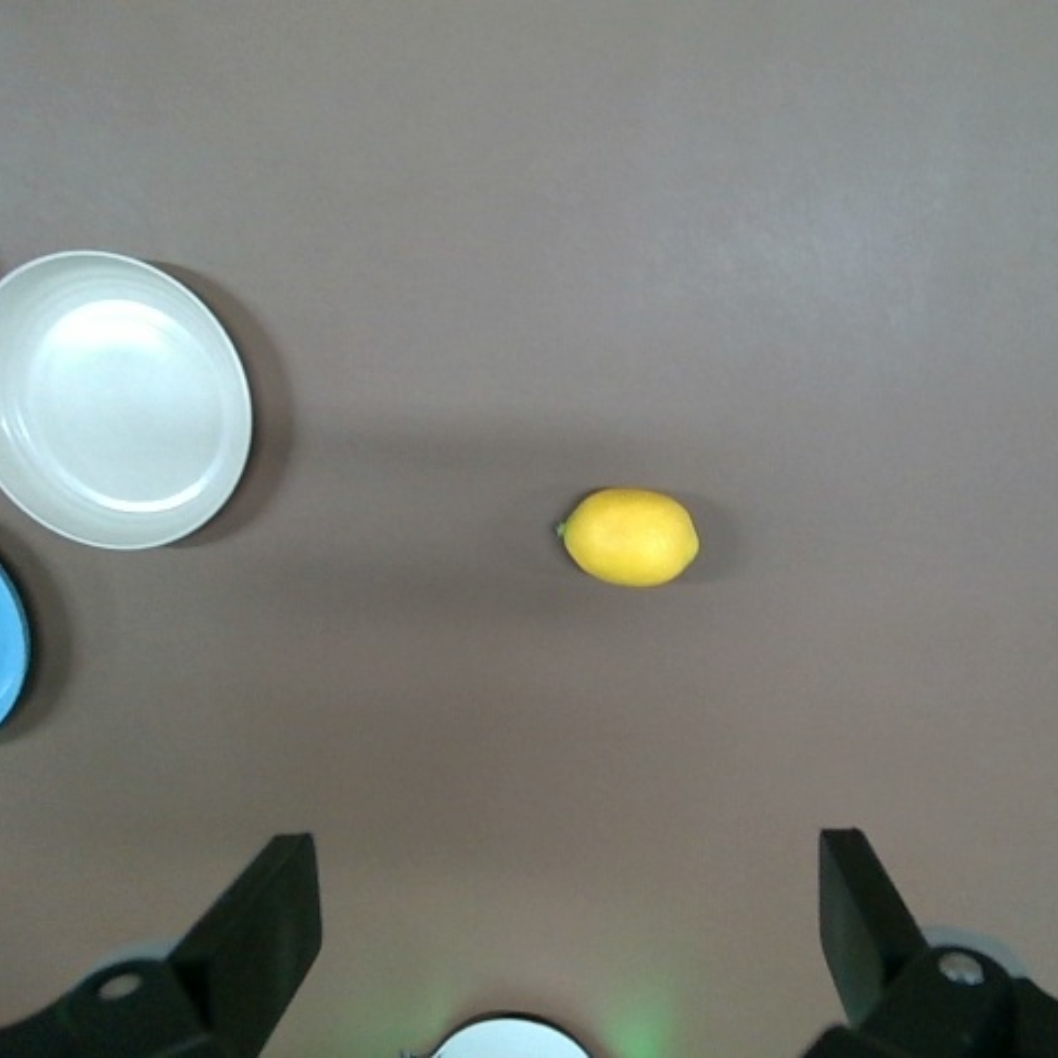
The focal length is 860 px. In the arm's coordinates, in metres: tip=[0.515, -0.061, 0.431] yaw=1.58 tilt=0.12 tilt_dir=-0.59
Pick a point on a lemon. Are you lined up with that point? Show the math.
Lemon: at (633, 538)
Where the gripper would land: (644, 494)
Gap right in the picture ≈ -0.006 m
Gap up in the picture ≈ -0.025 m
Picture right, in the arm's axes = (cos(yaw), sin(yaw)) = (cos(1.58), sin(1.58)) = (-0.009, 1.000)
Picture up, in the arm's axes = (-sin(yaw), cos(yaw)) = (-1.000, -0.009)
Move = gap right × picture right + gap up × picture up = -0.006 × (-0.009, 1.000) + (-0.025) × (-1.000, -0.009) = (0.025, -0.006) m
Target = tip + move = (0.515, -0.061) + (0.025, -0.006) = (0.540, -0.067) m
Distance to move = √(0.025² + (-0.006)²) = 0.026 m
Lined up (within 0.02 m)? 0.026 ≥ 0.02, so no
